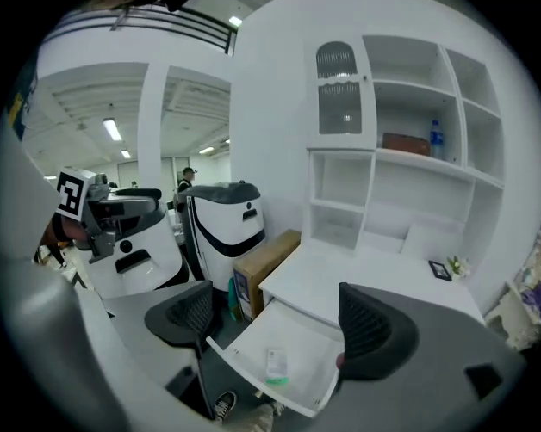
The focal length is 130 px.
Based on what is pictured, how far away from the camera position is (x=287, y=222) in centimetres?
120.2

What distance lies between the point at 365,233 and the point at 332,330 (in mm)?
626

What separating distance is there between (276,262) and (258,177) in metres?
0.90

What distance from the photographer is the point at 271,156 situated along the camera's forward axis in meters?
1.16

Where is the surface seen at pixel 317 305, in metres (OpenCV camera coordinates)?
(0.158, 0.304, 0.373)

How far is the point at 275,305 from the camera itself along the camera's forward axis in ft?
1.70

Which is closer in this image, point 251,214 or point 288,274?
point 288,274

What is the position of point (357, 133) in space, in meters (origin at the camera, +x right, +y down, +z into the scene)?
(0.360, -0.347, 0.435)

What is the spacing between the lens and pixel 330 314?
0.34m

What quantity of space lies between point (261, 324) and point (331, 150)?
0.81 meters

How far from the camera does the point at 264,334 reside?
392 millimetres

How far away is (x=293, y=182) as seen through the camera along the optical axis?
1.07 meters

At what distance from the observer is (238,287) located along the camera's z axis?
0.75 metres

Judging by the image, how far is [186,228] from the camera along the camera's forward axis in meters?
1.06

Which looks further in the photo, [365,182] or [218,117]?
[218,117]

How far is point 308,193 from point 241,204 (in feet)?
1.61

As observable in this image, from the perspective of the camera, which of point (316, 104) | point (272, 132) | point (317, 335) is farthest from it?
point (272, 132)

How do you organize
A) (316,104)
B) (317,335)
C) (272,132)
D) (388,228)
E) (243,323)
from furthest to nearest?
(272,132), (243,323), (388,228), (316,104), (317,335)

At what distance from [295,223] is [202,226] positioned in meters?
0.77

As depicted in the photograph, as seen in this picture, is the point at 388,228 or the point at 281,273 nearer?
the point at 281,273

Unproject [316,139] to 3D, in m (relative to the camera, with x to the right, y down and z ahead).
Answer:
(0.214, -0.357, 0.542)

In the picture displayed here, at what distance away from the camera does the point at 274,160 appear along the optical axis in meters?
1.15

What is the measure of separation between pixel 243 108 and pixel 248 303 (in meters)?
1.91
